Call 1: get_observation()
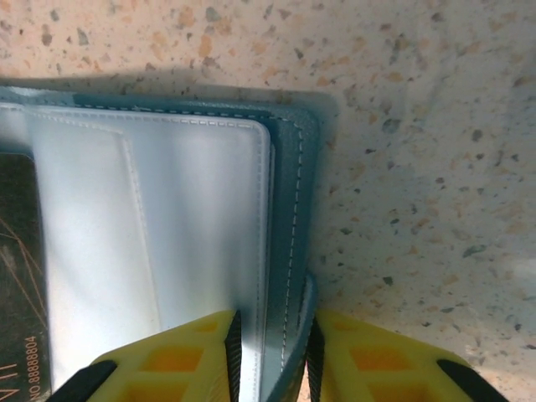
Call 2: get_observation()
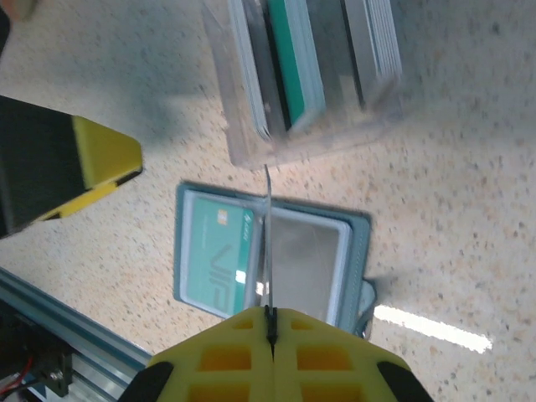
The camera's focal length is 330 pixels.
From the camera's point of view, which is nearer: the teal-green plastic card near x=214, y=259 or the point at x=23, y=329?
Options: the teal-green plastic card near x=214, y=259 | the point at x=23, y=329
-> the teal-green plastic card near x=214, y=259
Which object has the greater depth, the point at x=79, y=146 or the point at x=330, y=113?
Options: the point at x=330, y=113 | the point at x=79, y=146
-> the point at x=330, y=113
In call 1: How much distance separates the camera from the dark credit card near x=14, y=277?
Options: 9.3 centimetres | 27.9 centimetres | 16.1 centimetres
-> 9.3 centimetres
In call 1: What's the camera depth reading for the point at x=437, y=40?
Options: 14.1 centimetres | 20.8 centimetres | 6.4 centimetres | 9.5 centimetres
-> 6.4 centimetres
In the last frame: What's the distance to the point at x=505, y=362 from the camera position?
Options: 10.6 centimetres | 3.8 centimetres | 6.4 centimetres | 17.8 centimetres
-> 17.8 centimetres
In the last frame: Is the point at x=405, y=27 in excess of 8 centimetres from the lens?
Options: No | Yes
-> Yes
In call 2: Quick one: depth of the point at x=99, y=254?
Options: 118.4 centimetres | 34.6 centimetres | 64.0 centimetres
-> 34.6 centimetres
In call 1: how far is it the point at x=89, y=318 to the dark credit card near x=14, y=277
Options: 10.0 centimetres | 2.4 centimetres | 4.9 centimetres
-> 2.4 centimetres
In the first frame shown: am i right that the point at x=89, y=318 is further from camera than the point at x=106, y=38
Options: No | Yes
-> Yes
